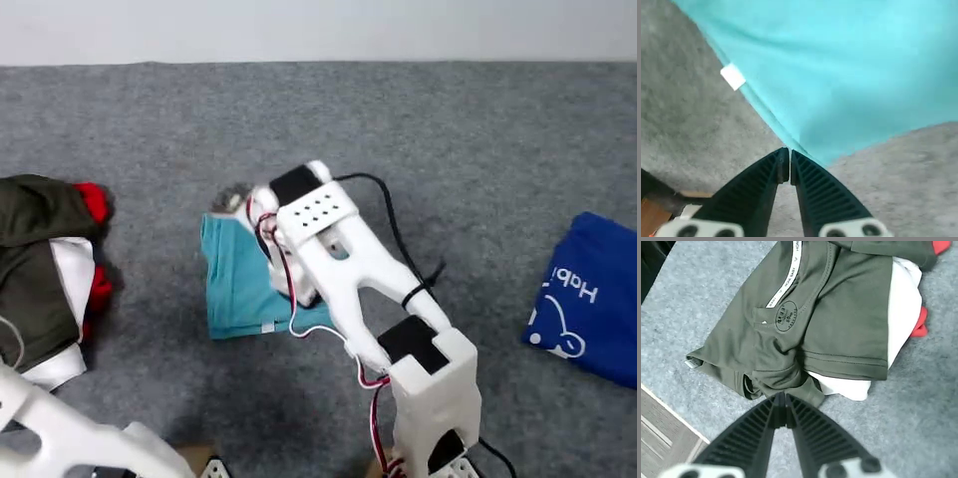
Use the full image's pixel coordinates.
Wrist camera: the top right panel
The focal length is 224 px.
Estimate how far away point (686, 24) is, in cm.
14.2
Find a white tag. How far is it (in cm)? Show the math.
Location: (733, 77)
Edge pixels: (725, 66), (740, 86)
Span in pixels = √((740 - 725)² + (86 - 66)²) = 25 px
Actual span ≈ 1.7 cm
Depth = focal length · actual span / span in pixels = 224 · 1.7 / 25 = 15.2 cm
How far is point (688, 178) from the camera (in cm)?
23.0
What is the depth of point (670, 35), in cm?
14.7
